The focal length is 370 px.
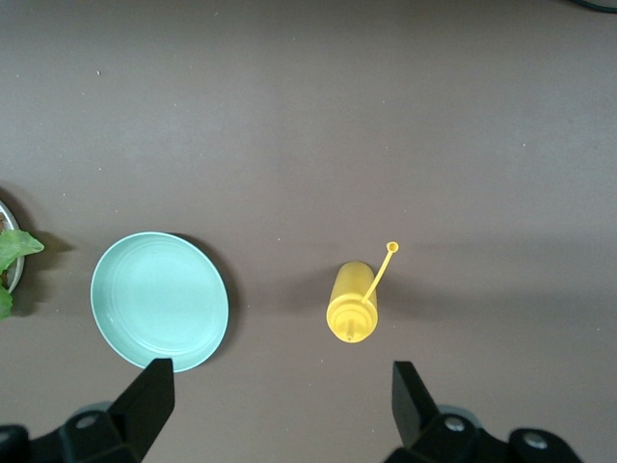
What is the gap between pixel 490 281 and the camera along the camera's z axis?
0.463 meters

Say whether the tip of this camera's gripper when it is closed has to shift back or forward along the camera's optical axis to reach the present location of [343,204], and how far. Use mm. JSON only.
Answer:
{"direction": "forward", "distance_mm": 309}

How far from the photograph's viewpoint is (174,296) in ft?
1.703

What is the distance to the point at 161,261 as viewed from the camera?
20.15 inches

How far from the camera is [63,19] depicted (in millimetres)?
487

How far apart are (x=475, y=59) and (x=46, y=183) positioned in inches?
23.19

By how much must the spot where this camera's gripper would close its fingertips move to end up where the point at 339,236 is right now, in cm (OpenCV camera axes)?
(4.8, -5.5, 31.6)

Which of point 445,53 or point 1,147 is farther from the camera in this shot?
point 1,147

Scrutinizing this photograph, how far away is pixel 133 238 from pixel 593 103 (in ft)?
1.902

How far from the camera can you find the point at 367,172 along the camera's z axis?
0.462m

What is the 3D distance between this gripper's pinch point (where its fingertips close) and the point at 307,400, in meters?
0.399

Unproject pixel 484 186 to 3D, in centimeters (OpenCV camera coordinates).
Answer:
(20.9, -5.6, 44.7)

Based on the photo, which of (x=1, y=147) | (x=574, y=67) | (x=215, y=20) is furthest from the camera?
(x=1, y=147)

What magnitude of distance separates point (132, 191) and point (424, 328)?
433mm

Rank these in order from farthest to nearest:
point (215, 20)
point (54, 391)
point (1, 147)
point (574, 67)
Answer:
1. point (54, 391)
2. point (1, 147)
3. point (215, 20)
4. point (574, 67)

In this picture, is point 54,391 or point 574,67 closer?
point 574,67

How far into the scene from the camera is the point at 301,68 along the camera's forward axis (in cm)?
45.4

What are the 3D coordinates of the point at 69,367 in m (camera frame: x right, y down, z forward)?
(-0.370, 0.205, 0.567)

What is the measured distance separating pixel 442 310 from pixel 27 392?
0.645 m

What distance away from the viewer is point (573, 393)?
0.471 meters

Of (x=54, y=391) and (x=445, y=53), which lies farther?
(x=54, y=391)

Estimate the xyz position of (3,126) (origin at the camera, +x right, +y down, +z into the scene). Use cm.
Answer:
(-43.3, -15.0, 52.1)

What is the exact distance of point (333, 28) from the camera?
0.443 metres

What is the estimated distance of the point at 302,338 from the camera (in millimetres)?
508

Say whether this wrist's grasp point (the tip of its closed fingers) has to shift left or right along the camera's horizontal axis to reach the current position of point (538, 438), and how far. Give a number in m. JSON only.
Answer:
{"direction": "right", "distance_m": 0.069}

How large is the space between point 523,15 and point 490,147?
0.146m

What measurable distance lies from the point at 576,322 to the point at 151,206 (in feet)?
1.864
